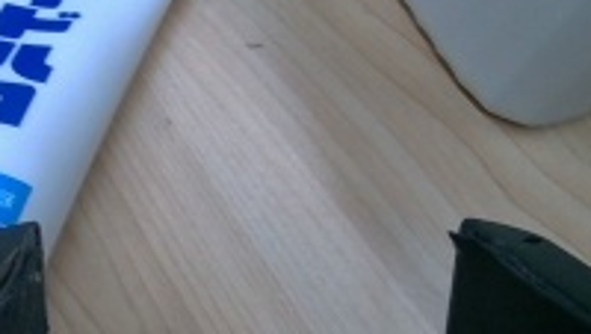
| the spot at pixel 66,300 z-depth | 144 millimeters. |
| the spot at pixel 81,28 ↔ the spot at pixel 388,320 distance | 103 millimeters. |
| estimated depth of the spot at pixel 329,332 | 156 millimeters. |
| the spot at pixel 190,246 z distance from camera | 157 millimeters. |
| lens-to-spot at pixel 388,320 distance | 162 millimeters. |
